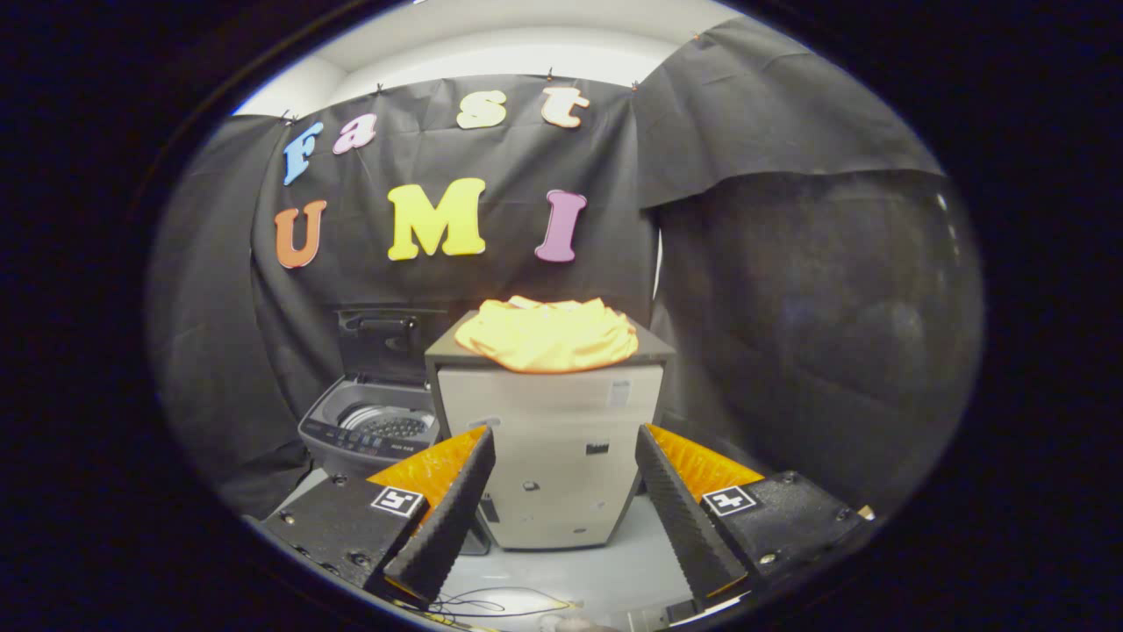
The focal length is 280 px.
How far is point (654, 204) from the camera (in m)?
0.823
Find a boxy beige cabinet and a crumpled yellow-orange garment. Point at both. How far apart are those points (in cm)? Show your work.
Boxy beige cabinet: at (553, 456), depth ≈ 46.2 cm
Crumpled yellow-orange garment: at (548, 333), depth ≈ 41.6 cm
Gap in the image plane ≈ 26.5 cm
Depth gap = 46.2 − 41.6 = 4.6 cm
Distance = √(gap in the image plane² + depth gap²) = √(26.5² + 4.6²) = 26.9 cm
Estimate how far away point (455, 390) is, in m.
0.396
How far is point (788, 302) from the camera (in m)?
0.455
